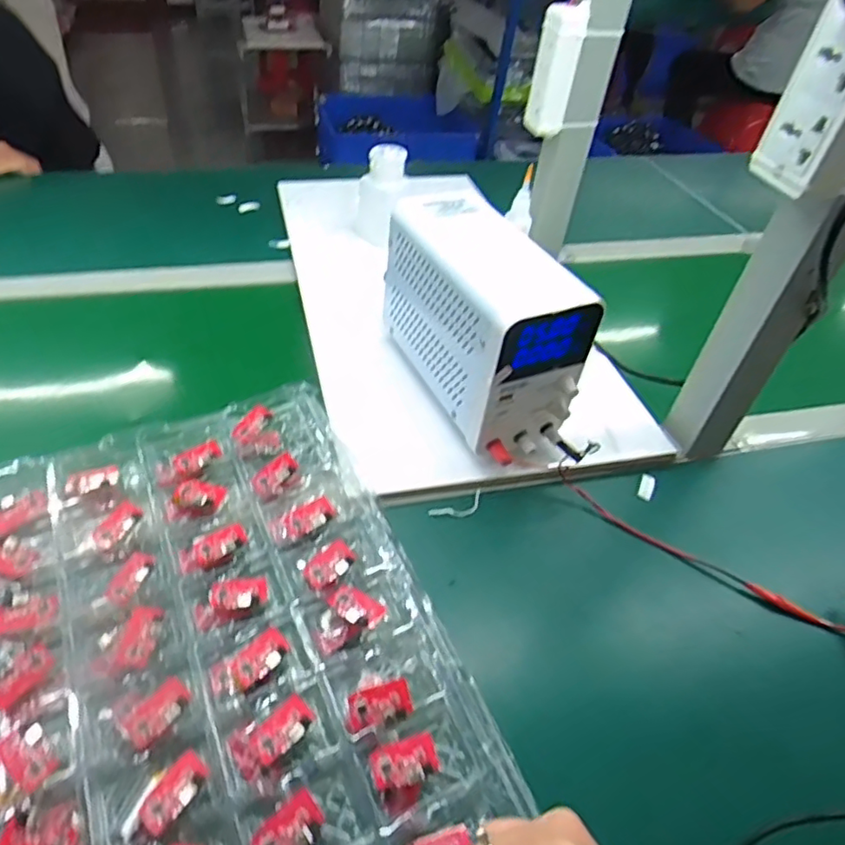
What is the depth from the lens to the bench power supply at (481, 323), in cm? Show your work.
Opposite edges: (475, 189), (475, 452)
Actual size parallel to the image plane ≈ 22.7 cm
Apparent size = 452 - 189 = 263 px
Focal length ≈ 600 px
Distance from the camera = focal length * actual size / apparent size = 600 * 22.7 / 263 = 51.8 cm
